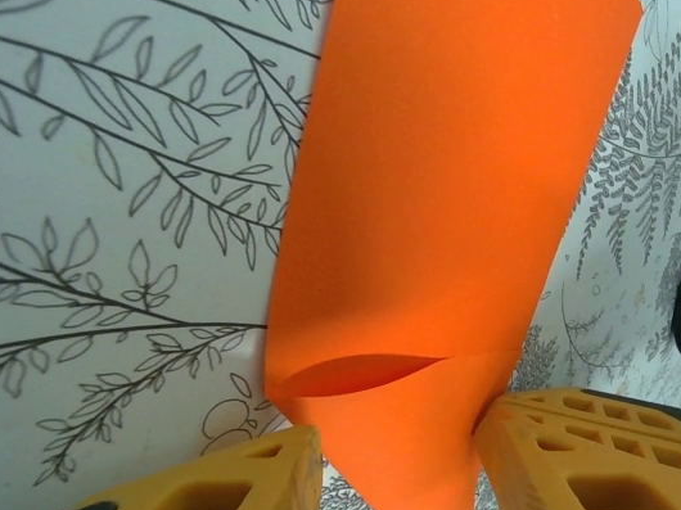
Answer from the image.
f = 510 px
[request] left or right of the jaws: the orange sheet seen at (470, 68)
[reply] Hmm, right.
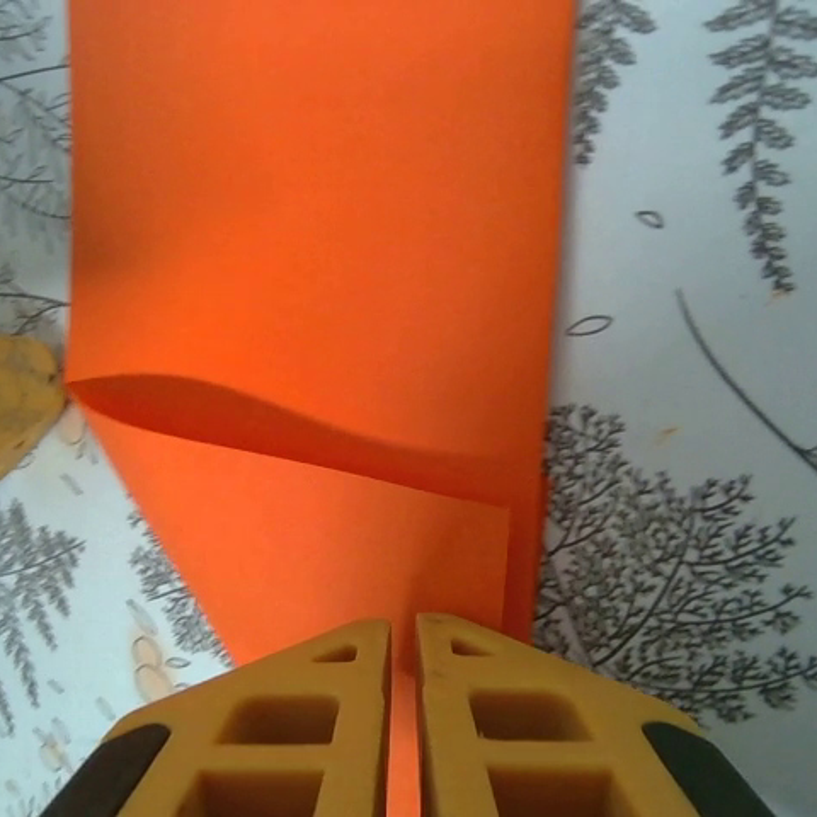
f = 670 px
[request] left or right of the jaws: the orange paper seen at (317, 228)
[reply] Hmm, left.
